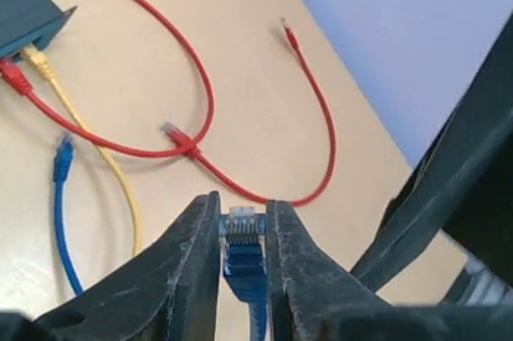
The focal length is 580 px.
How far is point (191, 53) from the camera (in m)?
0.62
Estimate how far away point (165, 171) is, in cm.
52.5
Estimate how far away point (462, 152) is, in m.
0.17
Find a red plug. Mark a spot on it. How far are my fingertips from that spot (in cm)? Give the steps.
Where the fingertips would meet: at (243, 207), depth ≈ 14.9 cm
Red plug: at (8, 69), depth ≈ 43.0 cm
Ahead = object depth - fingertip depth = 43.0 - 14.9 = 28.1 cm
Right of the fingertips ≈ -18.8 cm
Down from the fingertips ≈ -7.3 cm
Straight-line distance = sqrt(ahead^2 + right^2 + down^2) = sqrt(28.1^2 + (-18.8)^2 + (-7.3)^2) = 34.6 cm
